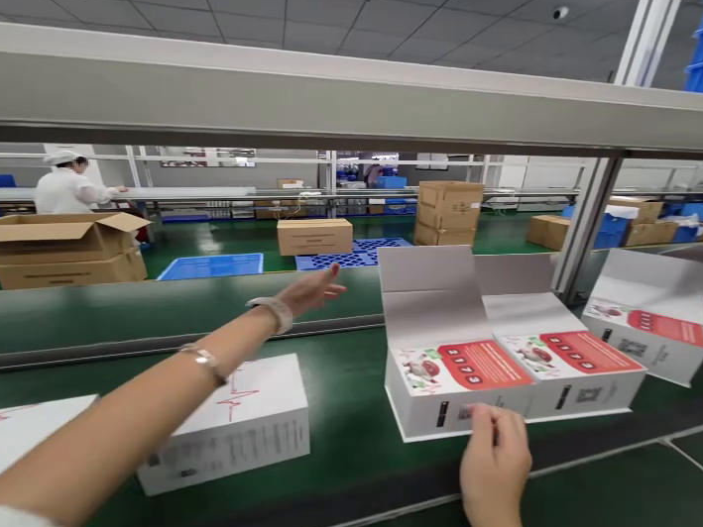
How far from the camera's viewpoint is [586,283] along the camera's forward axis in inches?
28.87

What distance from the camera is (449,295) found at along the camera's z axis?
0.488 metres

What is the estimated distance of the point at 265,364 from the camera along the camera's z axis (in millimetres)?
418

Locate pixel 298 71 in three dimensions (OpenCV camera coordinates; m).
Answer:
(-0.028, -0.134, 0.149)

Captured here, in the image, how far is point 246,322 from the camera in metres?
0.322

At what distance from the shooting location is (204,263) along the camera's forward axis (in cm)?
156.1

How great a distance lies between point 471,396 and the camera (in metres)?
0.389

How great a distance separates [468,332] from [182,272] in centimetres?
142.7

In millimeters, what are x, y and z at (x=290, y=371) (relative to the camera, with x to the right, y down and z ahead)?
(-74, 173, 403)

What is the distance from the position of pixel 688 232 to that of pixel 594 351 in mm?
6074

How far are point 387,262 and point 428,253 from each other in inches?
2.74

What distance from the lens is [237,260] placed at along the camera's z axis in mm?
1602

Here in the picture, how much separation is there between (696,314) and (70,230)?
257.0 cm

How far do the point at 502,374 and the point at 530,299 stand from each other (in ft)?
0.732

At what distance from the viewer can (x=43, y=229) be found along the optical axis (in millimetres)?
1767

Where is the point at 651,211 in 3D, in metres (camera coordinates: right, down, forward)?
(3.694, -0.843, 3.586)

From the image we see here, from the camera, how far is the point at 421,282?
481 millimetres
